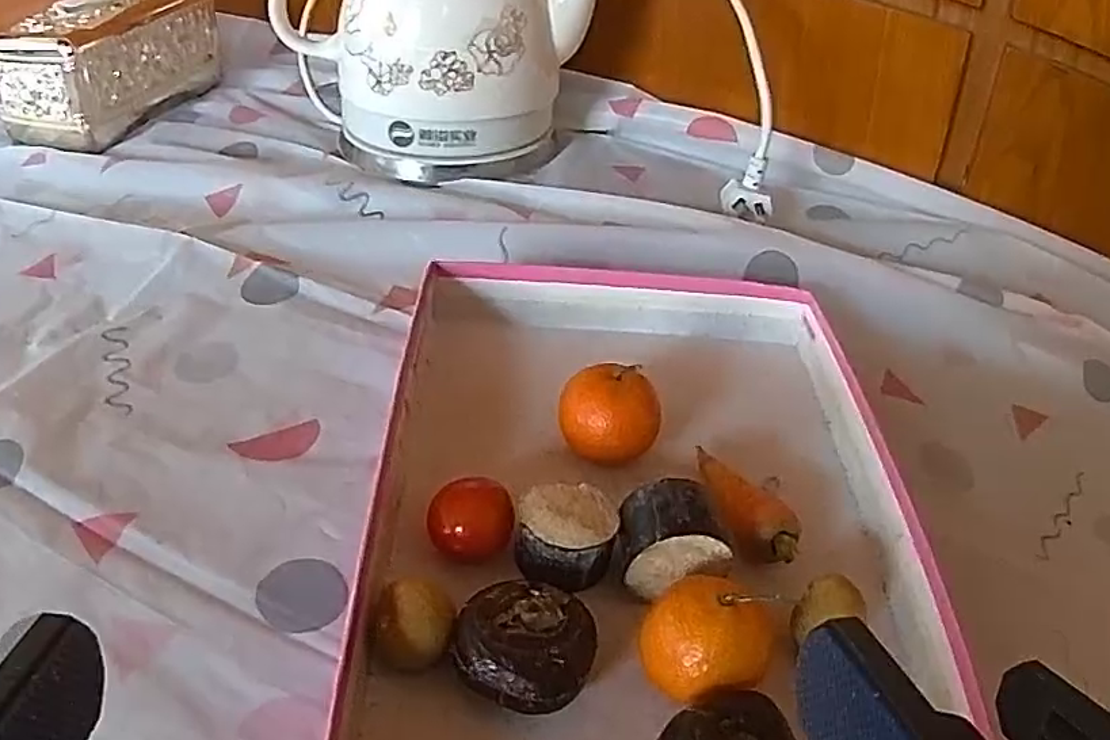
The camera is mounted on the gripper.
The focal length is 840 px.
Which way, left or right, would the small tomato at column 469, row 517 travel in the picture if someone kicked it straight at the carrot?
right
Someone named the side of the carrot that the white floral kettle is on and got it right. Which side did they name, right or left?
left
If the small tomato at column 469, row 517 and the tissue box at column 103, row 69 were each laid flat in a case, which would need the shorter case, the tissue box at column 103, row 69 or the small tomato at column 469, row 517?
the small tomato
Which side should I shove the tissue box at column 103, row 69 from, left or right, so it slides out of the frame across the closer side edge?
right
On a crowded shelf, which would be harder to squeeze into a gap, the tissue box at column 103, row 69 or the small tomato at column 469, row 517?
the tissue box
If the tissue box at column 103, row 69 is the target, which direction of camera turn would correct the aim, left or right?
left
